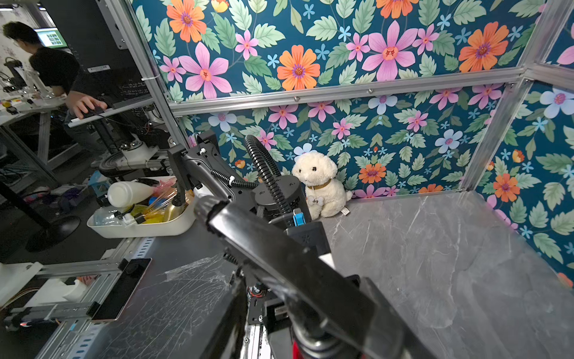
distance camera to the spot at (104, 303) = 56.6 centimetres.
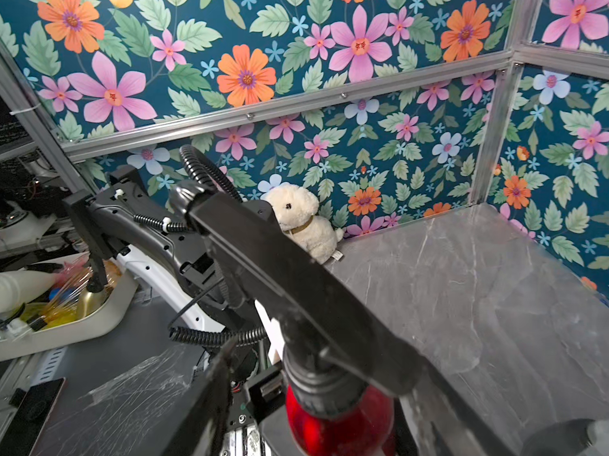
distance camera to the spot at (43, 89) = 50.0 centimetres.
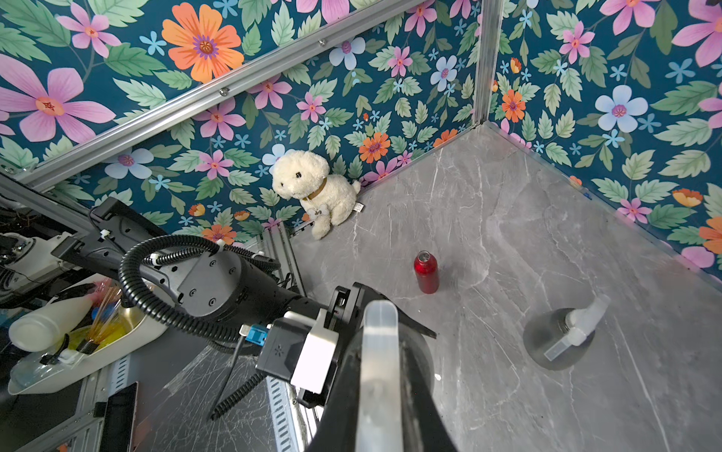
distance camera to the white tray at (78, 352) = 58.6 centimetres.
